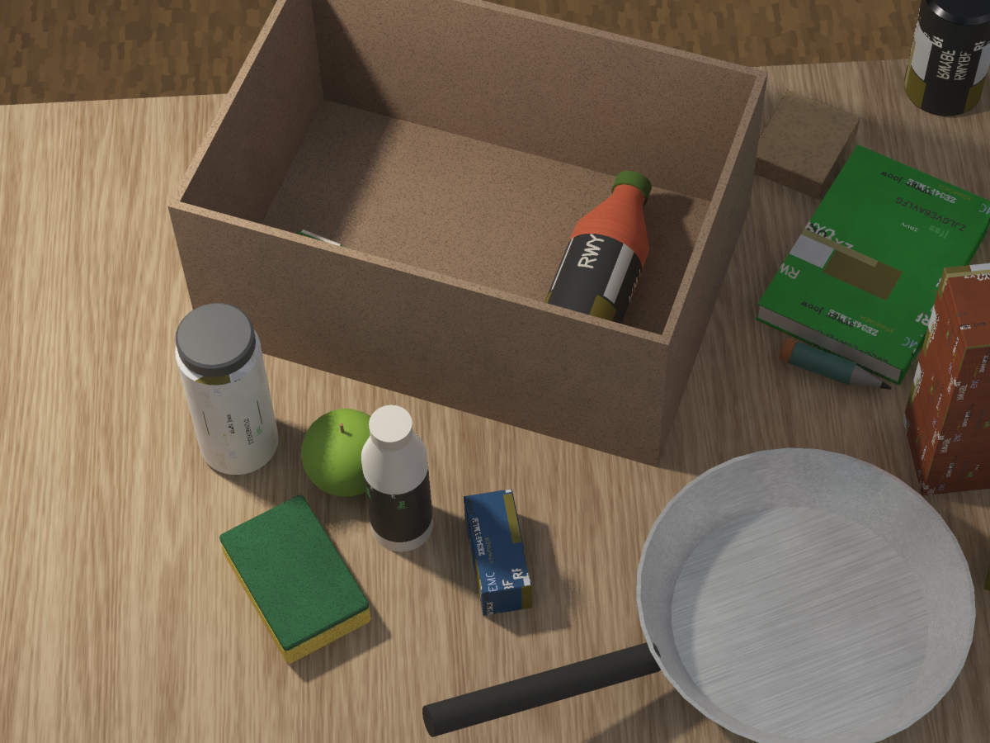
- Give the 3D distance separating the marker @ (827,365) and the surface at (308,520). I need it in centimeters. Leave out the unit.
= 42
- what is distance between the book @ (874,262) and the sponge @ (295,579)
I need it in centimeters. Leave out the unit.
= 53
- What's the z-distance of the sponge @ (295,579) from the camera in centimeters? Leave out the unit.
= 157
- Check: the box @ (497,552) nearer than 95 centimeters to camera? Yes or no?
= no
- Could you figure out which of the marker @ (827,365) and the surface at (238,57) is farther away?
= surface at (238,57)
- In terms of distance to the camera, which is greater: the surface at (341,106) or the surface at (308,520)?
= surface at (341,106)
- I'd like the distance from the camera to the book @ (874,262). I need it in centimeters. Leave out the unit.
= 172
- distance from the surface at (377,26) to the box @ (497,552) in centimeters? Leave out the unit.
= 45
